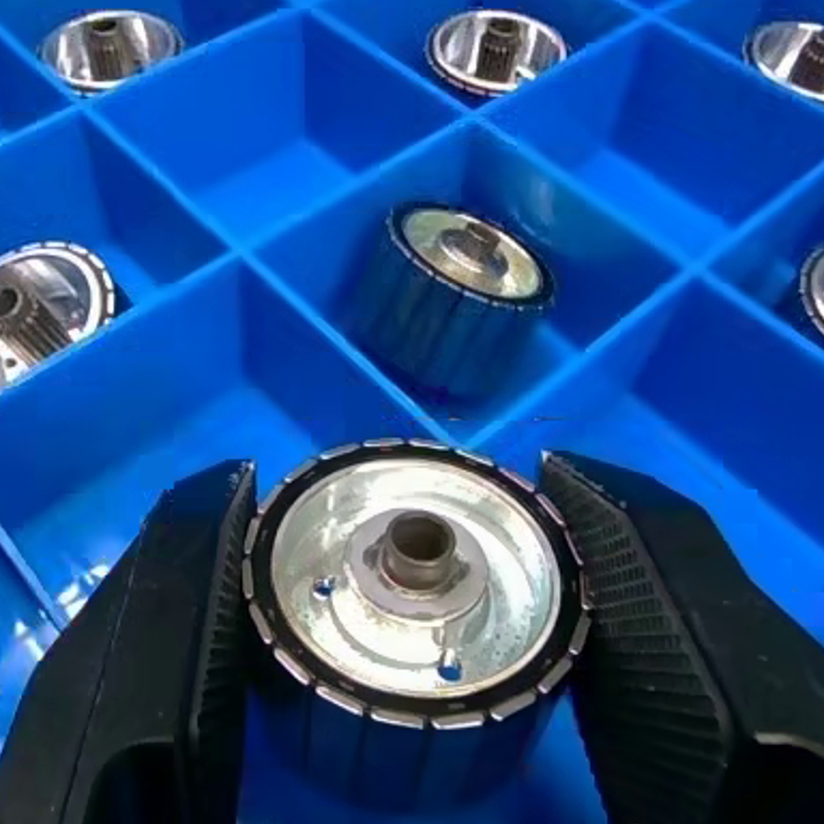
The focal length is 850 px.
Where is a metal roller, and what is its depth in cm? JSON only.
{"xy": [413, 612], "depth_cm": 8.0}
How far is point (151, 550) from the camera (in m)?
0.078
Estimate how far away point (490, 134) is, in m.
0.155
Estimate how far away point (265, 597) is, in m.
0.081
